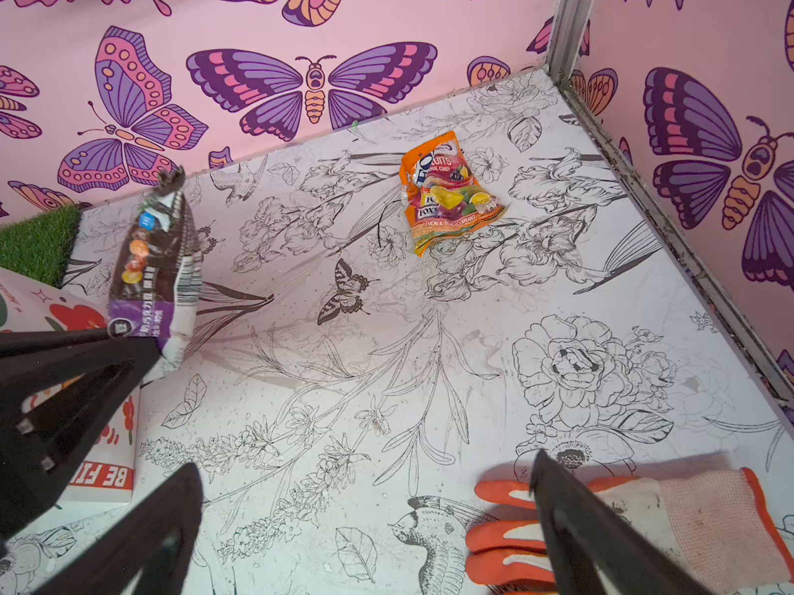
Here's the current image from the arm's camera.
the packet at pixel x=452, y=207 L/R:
Right
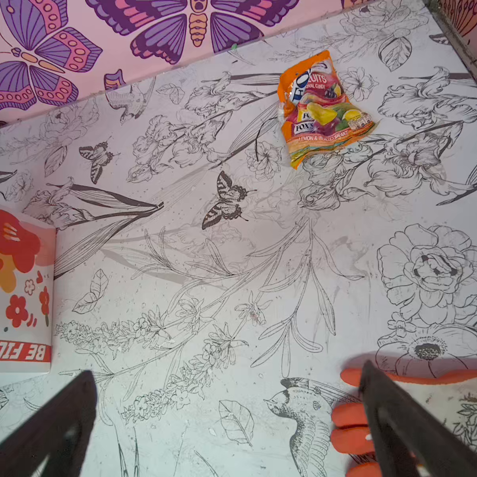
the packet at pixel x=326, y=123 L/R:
Right
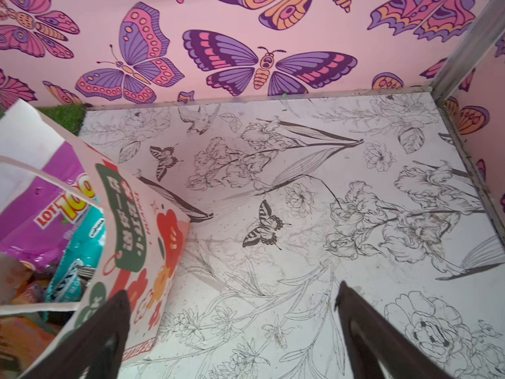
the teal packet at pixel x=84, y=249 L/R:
Left
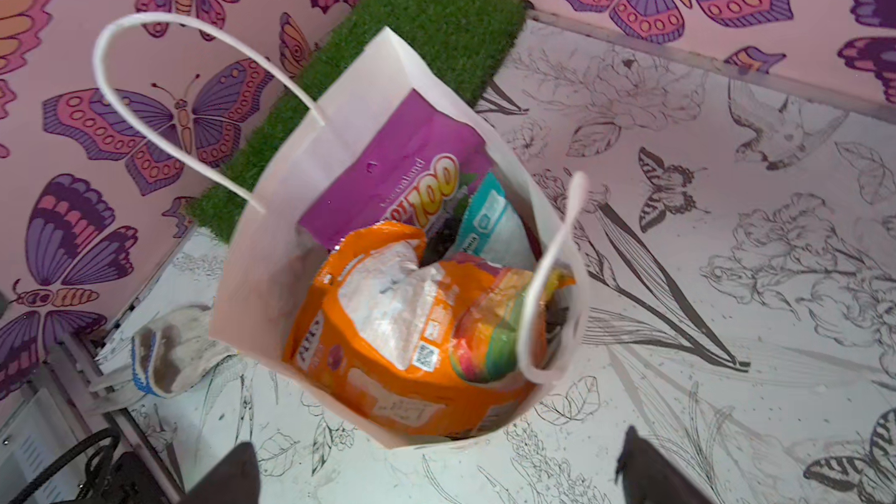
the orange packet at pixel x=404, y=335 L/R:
Left
